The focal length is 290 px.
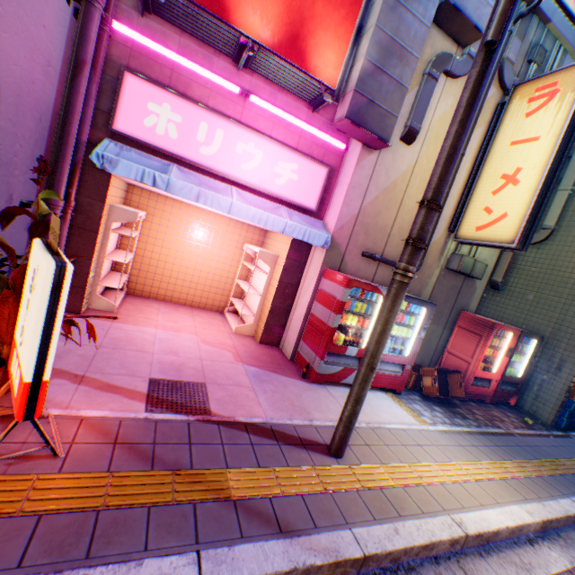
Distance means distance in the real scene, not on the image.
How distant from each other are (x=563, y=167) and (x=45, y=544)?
12538 millimetres

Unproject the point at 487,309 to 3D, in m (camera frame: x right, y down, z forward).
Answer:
(6.44, 0.71, 9.27)

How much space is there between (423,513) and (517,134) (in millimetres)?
6885

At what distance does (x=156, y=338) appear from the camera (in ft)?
16.8

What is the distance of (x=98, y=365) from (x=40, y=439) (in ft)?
4.55

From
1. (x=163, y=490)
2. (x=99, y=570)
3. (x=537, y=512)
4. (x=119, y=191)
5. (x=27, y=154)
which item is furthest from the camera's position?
(x=119, y=191)

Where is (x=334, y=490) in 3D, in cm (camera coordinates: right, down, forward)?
(49, 213, 302)

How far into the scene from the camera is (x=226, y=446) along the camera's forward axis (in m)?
3.14

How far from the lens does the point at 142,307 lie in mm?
6355

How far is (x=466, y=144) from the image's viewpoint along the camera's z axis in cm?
614

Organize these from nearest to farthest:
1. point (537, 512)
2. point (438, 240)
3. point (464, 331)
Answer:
point (537, 512) → point (438, 240) → point (464, 331)

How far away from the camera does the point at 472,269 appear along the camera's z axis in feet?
22.8

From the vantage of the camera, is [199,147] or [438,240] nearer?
[199,147]

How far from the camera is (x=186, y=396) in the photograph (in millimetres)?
3766

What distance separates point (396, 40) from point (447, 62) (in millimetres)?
1535

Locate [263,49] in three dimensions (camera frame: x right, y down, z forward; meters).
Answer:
(-0.36, -3.59, 4.34)

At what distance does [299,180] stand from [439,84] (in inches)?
136

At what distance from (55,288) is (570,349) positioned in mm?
10331

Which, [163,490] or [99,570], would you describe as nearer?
[99,570]

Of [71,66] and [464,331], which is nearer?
[71,66]

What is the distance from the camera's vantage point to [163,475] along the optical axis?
2.55 meters

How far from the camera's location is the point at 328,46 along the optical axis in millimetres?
4629

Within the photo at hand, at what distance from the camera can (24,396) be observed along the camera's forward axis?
202cm
